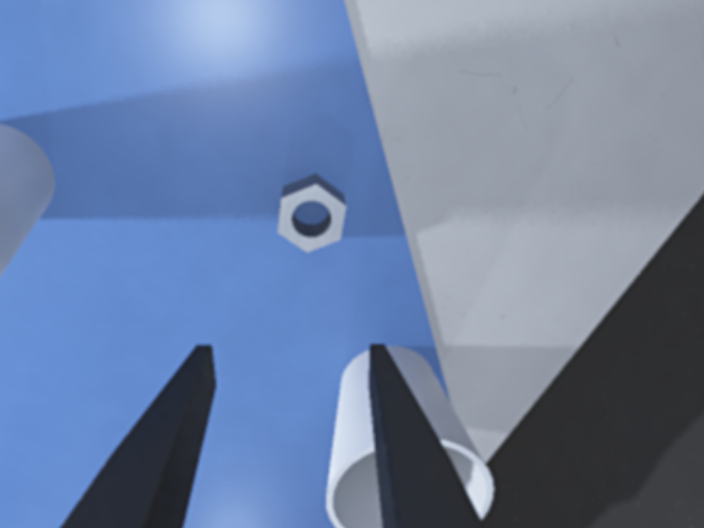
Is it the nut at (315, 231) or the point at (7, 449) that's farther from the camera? the point at (7, 449)
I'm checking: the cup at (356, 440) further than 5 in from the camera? yes
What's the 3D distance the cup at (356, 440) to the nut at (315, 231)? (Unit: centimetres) 10.8 cm
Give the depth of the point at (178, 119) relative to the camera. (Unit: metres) 0.283 m
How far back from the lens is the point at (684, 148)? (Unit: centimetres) 31.2 cm
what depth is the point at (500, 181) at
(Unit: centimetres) 31.3 cm
